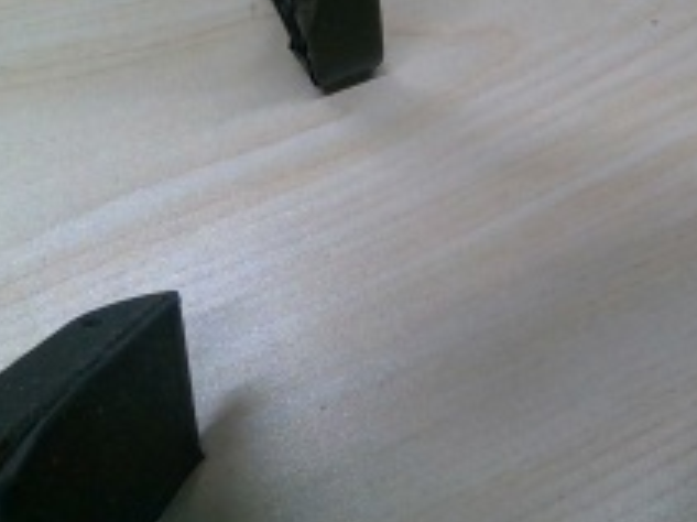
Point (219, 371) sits 10.9 cm from the camera.
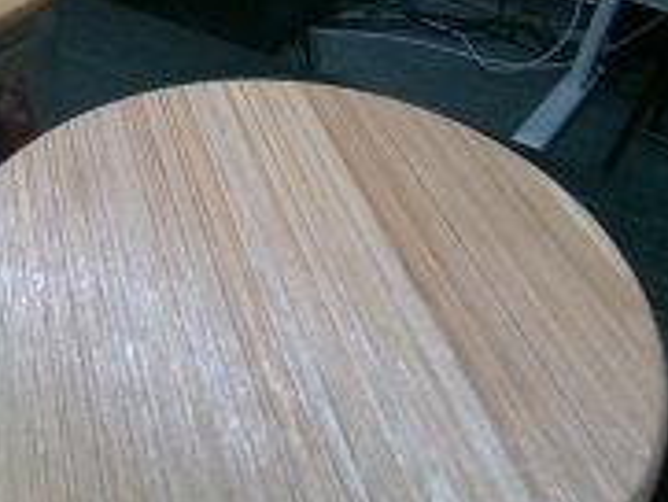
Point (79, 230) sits 7.4 cm from the camera.
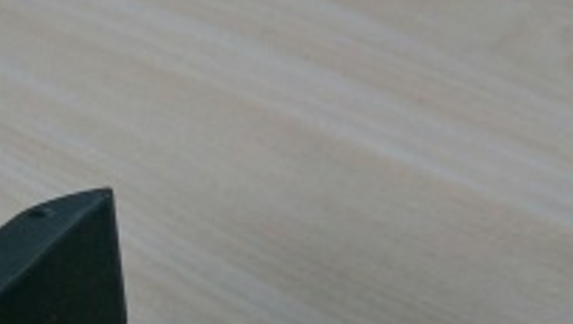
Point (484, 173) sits 15.1 cm from the camera.
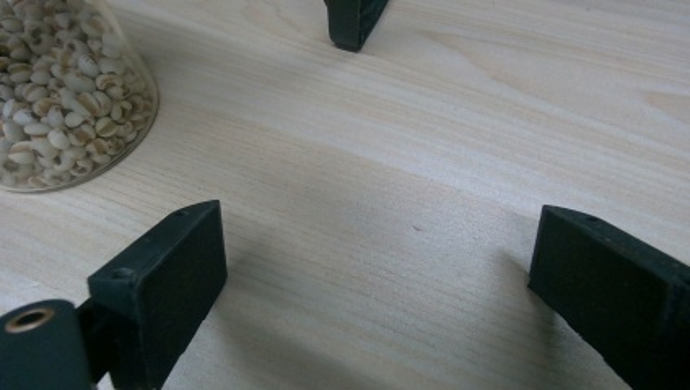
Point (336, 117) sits 12.7 cm from the camera.
